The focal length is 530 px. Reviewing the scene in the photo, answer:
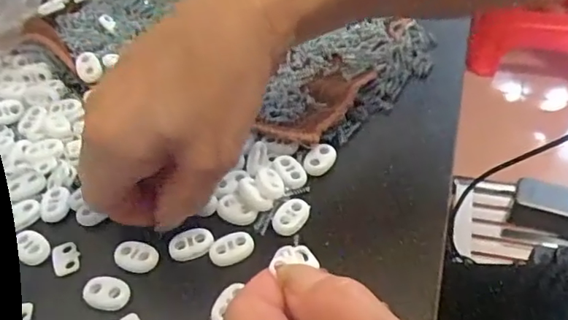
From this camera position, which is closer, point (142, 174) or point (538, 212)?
point (142, 174)

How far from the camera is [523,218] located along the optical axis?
0.752 m

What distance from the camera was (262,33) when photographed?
0.218m

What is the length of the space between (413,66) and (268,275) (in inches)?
8.41

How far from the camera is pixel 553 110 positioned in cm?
141.6

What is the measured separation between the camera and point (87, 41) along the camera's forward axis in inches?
15.51

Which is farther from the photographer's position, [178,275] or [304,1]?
[178,275]

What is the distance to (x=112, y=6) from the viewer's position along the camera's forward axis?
0.426m

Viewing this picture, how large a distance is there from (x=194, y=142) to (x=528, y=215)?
0.656 meters

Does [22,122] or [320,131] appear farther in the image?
[22,122]

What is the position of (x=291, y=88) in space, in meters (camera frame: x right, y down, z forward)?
(0.005, -0.046, 0.341)

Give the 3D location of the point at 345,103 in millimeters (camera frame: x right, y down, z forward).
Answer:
(37, -34, 319)

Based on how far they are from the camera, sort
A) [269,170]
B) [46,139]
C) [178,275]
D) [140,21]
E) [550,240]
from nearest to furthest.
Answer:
[178,275] < [269,170] < [46,139] < [140,21] < [550,240]

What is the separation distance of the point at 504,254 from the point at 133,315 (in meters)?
0.627

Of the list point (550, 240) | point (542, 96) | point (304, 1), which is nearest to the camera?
point (304, 1)

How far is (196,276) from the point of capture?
0.264m

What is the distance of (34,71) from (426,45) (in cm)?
27.4

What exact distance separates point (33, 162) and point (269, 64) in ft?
0.566

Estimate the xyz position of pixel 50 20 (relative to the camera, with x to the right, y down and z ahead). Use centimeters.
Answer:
(-19.0, -11.4, 42.9)

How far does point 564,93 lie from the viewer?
1.406 m

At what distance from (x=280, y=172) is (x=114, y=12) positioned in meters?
0.222

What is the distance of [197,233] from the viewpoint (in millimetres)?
272

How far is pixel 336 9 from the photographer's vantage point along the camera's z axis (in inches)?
8.94
